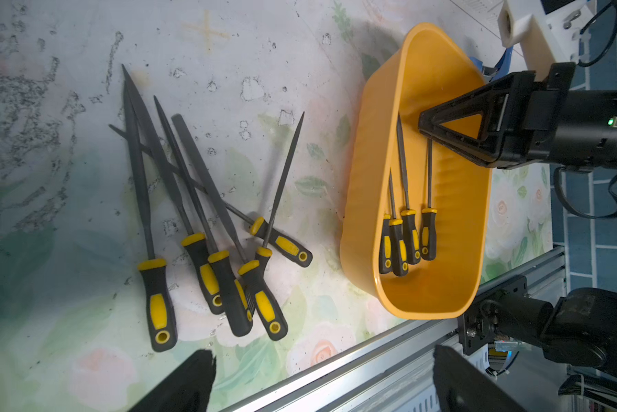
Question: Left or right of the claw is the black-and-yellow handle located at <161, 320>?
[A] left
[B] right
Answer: [A] left

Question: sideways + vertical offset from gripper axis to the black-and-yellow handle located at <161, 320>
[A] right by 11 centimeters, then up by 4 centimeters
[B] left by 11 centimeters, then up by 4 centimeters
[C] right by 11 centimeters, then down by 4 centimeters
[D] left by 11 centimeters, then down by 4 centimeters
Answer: [D] left by 11 centimeters, then down by 4 centimeters

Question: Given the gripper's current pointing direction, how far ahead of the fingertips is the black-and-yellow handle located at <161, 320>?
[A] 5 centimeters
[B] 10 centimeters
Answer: [A] 5 centimeters

